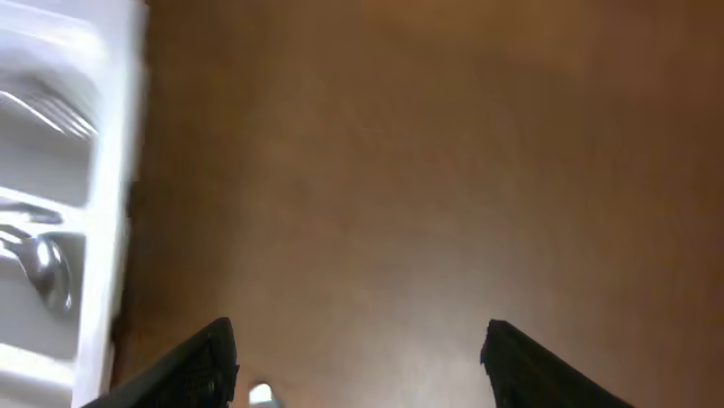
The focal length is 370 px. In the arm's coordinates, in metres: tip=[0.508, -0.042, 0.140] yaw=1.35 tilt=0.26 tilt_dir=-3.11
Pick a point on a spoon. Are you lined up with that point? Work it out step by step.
Spoon: at (36, 251)
Going straight down, the gripper lands at: (375, 217)
Error right in the picture ≈ -0.247 m
Error up in the picture ≈ -0.031 m
Picture right, in the arm's axes = (cos(yaw), sin(yaw)) = (cos(1.35), sin(1.35)) = (0.219, 0.976)
Picture up, in the arm's axes = (-sin(yaw), cos(yaw)) = (-0.976, 0.219)
Move = error right * picture right + error up * picture up = -0.247 * (0.219, 0.976) + (-0.031) * (-0.976, 0.219) = (-0.024, -0.248) m
Goal = tip + move = (0.508, -0.042) + (-0.024, -0.248) = (0.484, -0.290) m
Distance to move = sqrt((-0.024)^2 + (-0.248)^2) = 0.249 m
Lined up (within 0.02 m)? 0.249 >= 0.02, so no
